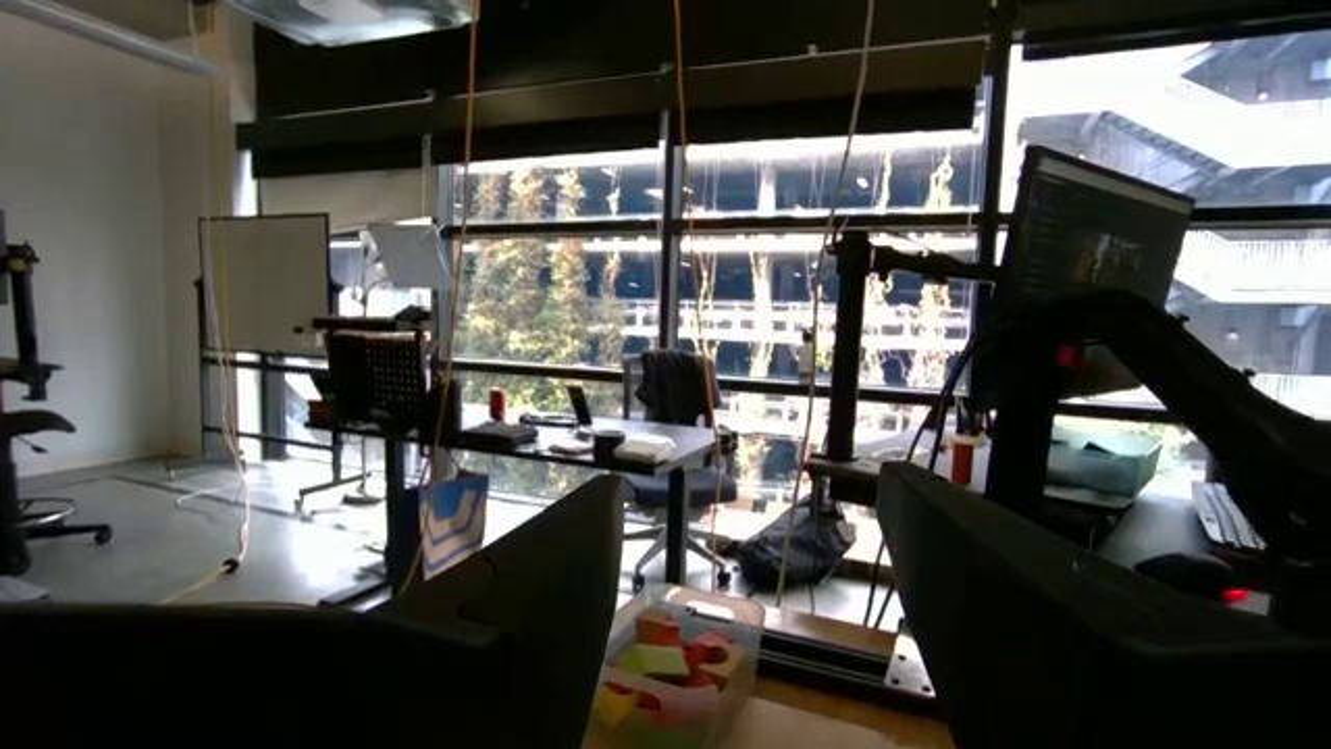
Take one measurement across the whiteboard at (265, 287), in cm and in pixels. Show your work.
True size ≈ 72.5 cm
Endpoints: (265, 217), (265, 352)
Size in pixels = 352 − 217 = 135 px
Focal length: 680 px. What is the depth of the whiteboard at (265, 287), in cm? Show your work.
Depth = focal length × true size ÷ size in pixels = 680 × 72.5 ÷ 135 = 365.2 cm
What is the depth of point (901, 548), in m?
0.097
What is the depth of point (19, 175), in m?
3.822
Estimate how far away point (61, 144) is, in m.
3.986
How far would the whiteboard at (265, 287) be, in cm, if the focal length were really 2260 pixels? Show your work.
Depth = focal length × true size ÷ size in pixels = 2260 × 72.5 ÷ 135 = 1213.7 cm
